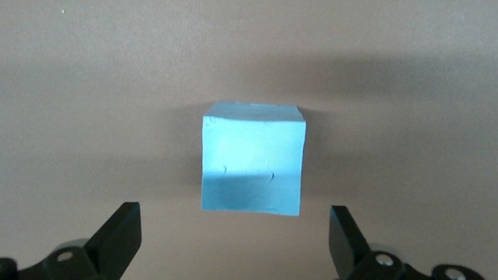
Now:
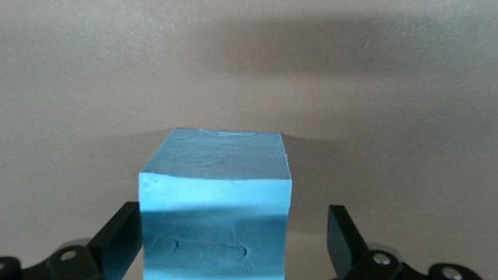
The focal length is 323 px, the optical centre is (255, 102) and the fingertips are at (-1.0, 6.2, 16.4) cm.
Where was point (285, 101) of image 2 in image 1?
[299, 82]
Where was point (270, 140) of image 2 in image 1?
[288, 109]
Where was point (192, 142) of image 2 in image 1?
[232, 107]
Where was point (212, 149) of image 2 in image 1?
[247, 110]
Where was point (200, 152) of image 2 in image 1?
[240, 111]
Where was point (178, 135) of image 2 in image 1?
[221, 104]
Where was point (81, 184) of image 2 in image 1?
[145, 143]
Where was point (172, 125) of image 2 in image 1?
[215, 99]
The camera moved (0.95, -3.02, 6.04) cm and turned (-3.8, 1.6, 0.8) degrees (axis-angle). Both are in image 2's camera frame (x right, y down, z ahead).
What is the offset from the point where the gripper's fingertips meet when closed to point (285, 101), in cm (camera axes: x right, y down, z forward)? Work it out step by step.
Match in image 1: (299, 82)
Lens distortion: small
Corrected for the turn = (299, 82) rotated by (3.8, -1.6, -0.8) degrees = (290, 60)
Disparity in y = 60 − 101 = -41 px
Pixels from centre = 60 − 102 = -42 px
Depth = (focal length × move down − pixels from centre × move ahead) / disparity = (323 × (-3.02) − (-42) × 6.04) / (-41) = (-975.46 − (-253.68)) / (-41) = -721.78 / (-41) = 17.6 cm
Right of the camera = (x − centre x) × depth / focal length = (285 − 255) × 17.6 / 323 = 1.6 cm
Down from the camera = (y − centre y) × depth / focal length = (101 − 102) × 17.6 / 323 = -0.1 cm
Offset = (right, down, depth) − fingertips = (1.6, -0.1, 17.6) − (-1.0, 6.2, 16.4) = (2.6, -6.3, 1.2) cm
If I closed now, would that point be between the fingertips? no
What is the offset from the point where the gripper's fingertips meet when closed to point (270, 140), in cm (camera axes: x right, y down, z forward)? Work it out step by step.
Match in image 1: (288, 109)
Lens distortion: small
Corrected for the turn = (288, 109) rotated by (3.8, -1.6, -0.8) degrees = (279, 87)
Disparity in y = 87 − 140 = -53 px
Pixels from centre = 87 − 102 = -15 px
Depth = (focal length × move down − pixels from centre × move ahead) / disparity = (323 × (-3.02) − (-15) × 6.04) / (-53) = (-975.46 − (-90.6)) / (-53) = -884.86 / (-53) = 16.7 cm
Right of the camera = (x − centre x) × depth / focal length = (270 − 255) × 16.7 / 323 = 0.8 cm
Down from the camera = (y − centre y) × depth / focal length = (140 − 102) × 16.7 / 323 = 2.0 cm
Offset = (right, down, depth) − fingertips = (0.8, 2.0, 16.7) − (-1.0, 6.2, 16.4) = (1.8, -4.2, 0.3) cm
If I closed now, would that point be between the fingertips? no
